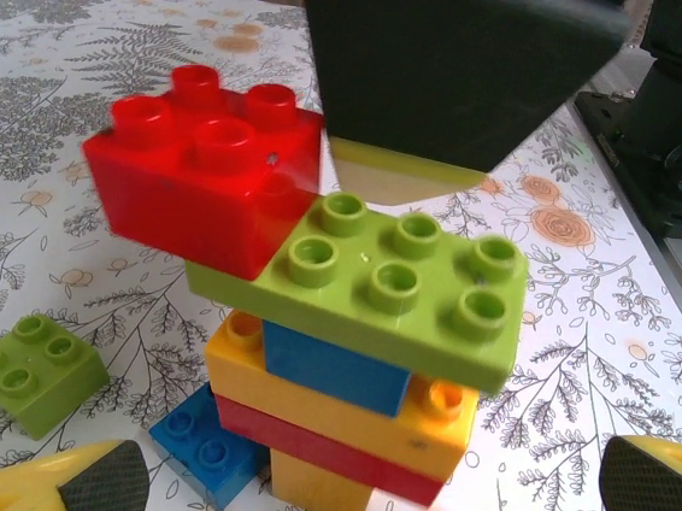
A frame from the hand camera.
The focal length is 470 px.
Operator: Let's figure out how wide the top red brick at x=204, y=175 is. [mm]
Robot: Roughly 39mm.
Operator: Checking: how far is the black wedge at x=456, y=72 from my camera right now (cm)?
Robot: Depth: 8.3cm.
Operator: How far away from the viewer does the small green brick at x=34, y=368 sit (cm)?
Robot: Somewhere near 16.1cm.
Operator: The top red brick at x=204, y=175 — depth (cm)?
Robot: Roughly 7.5cm.
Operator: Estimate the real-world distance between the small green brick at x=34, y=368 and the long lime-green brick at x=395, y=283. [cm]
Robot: I get 14.5cm.
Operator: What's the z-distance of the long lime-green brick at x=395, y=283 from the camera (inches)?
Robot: 3.3in, roughly.
